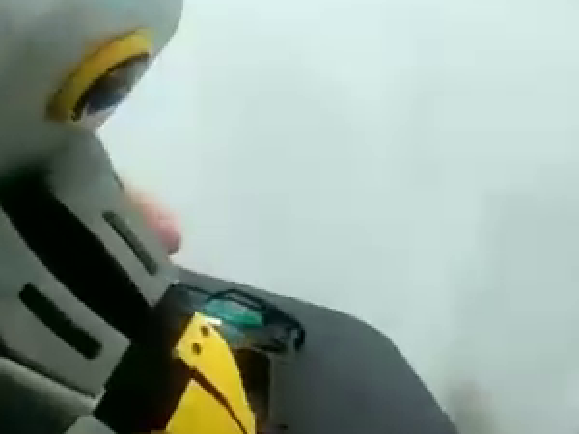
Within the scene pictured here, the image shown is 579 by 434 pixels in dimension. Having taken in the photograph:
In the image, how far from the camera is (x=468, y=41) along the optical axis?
675 mm

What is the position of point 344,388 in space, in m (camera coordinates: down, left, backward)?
(0.140, -0.051, -0.319)

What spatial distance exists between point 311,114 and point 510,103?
39.0 cm

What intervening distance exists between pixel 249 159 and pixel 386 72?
29.0cm

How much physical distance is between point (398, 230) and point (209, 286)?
0.338 meters

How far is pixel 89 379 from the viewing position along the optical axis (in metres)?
0.089

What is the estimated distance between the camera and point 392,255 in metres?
0.692

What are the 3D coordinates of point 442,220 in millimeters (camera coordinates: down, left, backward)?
(-5, -272, -691)

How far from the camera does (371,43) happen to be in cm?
67.6

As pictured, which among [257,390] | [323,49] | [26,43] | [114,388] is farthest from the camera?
[323,49]

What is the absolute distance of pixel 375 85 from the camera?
2.229 ft

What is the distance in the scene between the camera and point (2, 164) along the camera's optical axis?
2.70 inches

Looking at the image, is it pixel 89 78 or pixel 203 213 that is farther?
pixel 203 213

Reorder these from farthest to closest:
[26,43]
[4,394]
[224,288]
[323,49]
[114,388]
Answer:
[323,49], [224,288], [4,394], [114,388], [26,43]

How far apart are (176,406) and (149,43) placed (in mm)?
99

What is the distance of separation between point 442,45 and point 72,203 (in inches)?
29.24

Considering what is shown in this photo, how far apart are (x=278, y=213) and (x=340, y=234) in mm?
109

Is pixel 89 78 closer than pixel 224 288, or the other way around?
pixel 89 78

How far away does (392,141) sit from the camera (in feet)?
2.242

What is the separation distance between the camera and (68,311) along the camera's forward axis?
93 millimetres

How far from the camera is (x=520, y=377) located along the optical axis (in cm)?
70.8

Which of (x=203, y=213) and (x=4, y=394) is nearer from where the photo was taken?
(x=4, y=394)

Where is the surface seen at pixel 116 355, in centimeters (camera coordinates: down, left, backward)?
(3.7, 4.7, -9.9)
